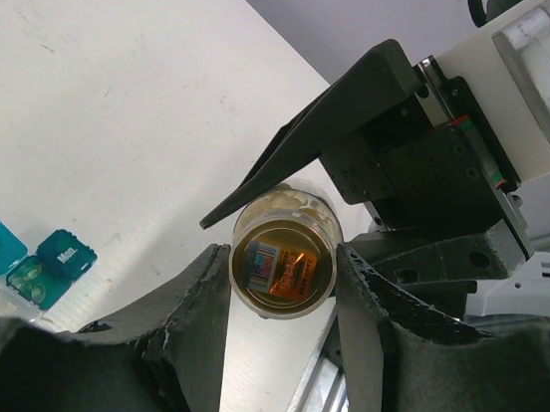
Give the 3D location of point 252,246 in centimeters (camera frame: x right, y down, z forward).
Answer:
(-0.8, 1.4, 14.1)

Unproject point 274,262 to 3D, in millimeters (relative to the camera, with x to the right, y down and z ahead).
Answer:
(0, 20, 142)

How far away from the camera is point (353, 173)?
20.9 centimetres

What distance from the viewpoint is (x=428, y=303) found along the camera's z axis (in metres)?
0.368

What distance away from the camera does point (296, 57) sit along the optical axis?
586mm

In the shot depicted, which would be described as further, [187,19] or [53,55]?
[187,19]

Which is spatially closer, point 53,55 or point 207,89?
point 53,55

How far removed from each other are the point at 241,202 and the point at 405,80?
90 mm

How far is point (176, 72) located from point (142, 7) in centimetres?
9.3

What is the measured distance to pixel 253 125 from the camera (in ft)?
1.626

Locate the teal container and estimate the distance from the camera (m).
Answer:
(30,261), 0.303 m

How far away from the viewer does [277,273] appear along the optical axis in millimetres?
142

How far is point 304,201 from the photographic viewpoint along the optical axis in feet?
0.541

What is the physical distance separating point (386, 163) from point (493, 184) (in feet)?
0.162

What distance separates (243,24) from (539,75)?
0.522 m

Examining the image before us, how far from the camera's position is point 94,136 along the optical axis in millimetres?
386

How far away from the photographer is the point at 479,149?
0.471ft

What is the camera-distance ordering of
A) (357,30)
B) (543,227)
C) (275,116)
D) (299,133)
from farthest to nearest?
(543,227)
(357,30)
(275,116)
(299,133)
